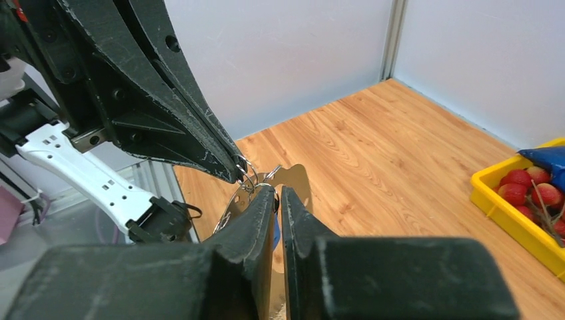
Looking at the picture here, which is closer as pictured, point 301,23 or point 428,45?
point 301,23

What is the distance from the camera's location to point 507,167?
1.782 ft

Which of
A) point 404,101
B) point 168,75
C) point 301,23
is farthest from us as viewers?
point 404,101

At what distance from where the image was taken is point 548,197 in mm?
470

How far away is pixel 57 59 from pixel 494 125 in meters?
0.84

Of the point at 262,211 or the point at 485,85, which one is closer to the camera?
the point at 262,211

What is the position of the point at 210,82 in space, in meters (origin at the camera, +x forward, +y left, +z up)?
(0.688, 0.167, 0.183)

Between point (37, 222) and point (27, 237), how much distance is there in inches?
1.33

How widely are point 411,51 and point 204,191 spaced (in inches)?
27.44

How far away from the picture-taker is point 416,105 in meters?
0.80

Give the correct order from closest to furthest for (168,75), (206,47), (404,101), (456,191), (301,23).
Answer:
1. (168,75)
2. (456,191)
3. (206,47)
4. (301,23)
5. (404,101)

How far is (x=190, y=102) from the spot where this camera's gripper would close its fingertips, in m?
0.06

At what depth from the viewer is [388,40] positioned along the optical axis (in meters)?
0.86

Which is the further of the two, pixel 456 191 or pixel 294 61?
pixel 294 61

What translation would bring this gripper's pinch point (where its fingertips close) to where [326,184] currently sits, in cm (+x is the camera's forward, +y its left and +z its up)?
(47.6, -10.7, -3.9)

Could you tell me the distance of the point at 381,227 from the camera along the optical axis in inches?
21.25

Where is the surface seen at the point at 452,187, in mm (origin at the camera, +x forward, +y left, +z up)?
(589, -359, -61)

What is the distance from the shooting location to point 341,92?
90.7 centimetres

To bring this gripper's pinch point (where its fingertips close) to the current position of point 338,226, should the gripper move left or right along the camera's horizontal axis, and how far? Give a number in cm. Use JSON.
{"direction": "right", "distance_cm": 12.0}

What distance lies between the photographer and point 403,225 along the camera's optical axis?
53.9 cm

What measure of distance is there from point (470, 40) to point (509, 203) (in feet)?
1.30

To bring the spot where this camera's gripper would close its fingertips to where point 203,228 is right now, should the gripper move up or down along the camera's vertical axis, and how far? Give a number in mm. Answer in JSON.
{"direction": "down", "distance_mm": 123}

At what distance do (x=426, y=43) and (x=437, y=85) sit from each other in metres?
0.12

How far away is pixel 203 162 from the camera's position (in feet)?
0.55

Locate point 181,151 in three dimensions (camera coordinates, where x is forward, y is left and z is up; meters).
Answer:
(0.174, 0.060, 0.004)

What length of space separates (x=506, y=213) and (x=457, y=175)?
0.14 meters

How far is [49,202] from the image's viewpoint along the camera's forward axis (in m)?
0.65
